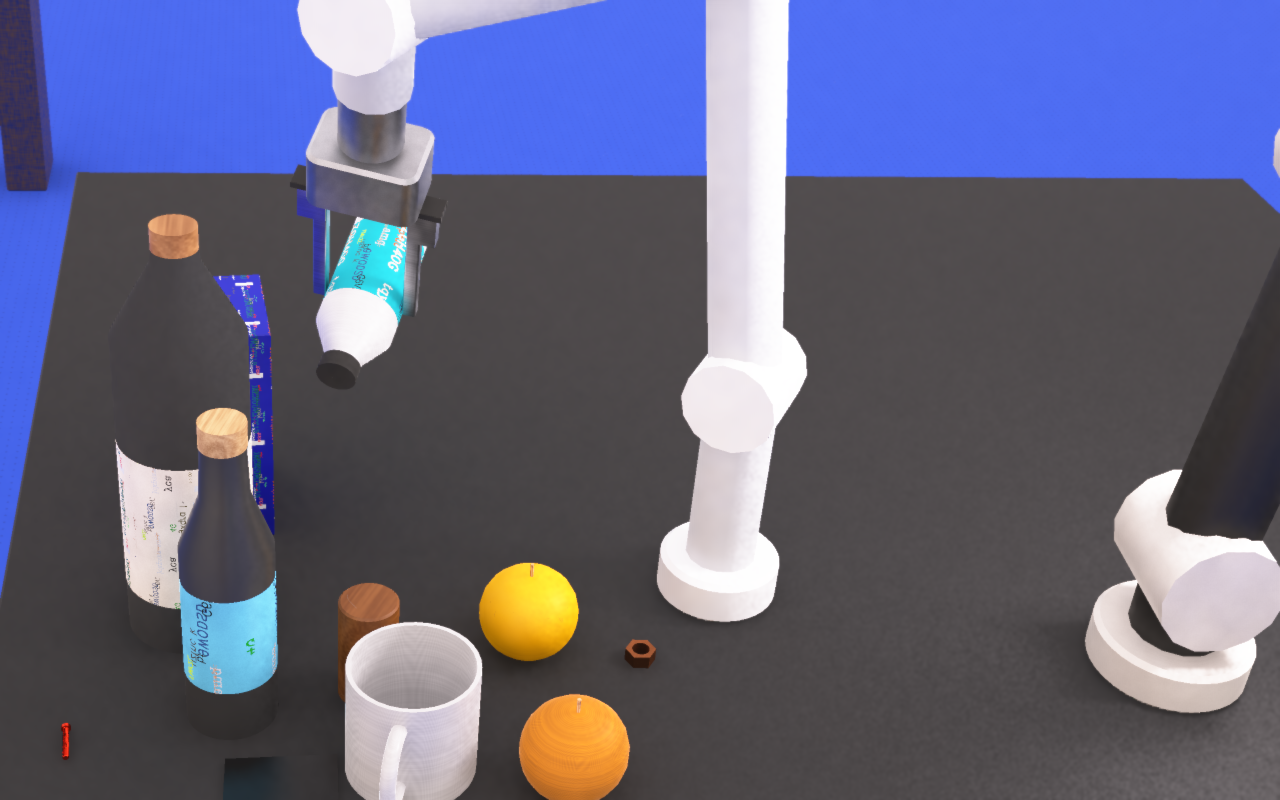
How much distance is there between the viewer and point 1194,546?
1.219m

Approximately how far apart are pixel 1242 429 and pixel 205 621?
691 mm

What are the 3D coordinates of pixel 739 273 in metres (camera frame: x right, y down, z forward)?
(0.066, -0.085, 1.178)

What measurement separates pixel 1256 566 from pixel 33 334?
2546 mm

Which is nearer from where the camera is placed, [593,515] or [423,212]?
[423,212]

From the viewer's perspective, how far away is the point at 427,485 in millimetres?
1423

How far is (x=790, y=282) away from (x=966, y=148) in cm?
272.1

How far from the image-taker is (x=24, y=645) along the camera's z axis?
3.998 ft

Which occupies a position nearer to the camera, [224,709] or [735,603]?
[224,709]

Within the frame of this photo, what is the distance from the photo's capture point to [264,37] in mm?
4551

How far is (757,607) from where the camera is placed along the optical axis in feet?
4.307

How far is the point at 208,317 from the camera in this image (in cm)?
111.2

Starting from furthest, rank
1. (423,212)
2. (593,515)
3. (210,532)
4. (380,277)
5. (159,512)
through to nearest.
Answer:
(593,515) → (380,277) → (423,212) → (159,512) → (210,532)

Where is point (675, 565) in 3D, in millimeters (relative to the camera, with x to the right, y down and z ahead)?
(26, 123, 1307)

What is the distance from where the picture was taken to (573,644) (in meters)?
1.274

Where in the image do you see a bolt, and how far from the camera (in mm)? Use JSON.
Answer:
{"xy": [65, 731], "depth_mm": 1146}

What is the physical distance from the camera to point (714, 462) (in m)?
1.260

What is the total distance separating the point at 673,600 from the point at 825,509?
0.635 feet
